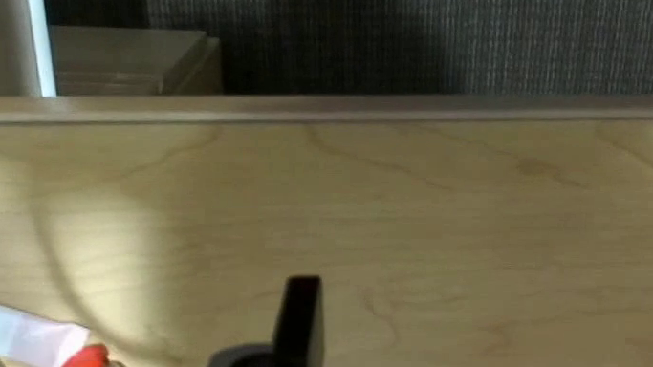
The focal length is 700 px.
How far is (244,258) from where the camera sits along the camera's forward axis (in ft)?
0.861

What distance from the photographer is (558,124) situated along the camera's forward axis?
24.6cm

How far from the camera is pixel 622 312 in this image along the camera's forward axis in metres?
0.274

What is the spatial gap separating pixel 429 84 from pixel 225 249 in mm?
809

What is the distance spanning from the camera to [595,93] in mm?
1035

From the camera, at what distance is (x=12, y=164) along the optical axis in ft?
0.814

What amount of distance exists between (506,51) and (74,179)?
858mm

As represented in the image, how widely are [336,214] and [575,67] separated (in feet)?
2.838

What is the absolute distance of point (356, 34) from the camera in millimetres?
1007

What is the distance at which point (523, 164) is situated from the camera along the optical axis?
9.88 inches

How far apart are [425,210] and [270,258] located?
0.061 metres

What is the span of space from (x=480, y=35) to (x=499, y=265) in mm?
792

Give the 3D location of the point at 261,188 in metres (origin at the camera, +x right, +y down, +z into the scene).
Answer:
(-0.023, 0.002, 0.253)

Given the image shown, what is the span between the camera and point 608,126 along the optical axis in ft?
0.808

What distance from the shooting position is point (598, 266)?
0.875ft

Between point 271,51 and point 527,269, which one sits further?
point 271,51

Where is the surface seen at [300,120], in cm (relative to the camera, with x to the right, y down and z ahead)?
(-0.8, -2.1, 24.4)

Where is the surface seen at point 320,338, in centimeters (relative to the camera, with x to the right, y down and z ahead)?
(-0.1, 3.1, 13.7)

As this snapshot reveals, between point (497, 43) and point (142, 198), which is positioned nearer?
point (142, 198)

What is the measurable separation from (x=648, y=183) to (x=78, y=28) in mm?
919

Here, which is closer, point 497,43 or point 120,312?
point 120,312
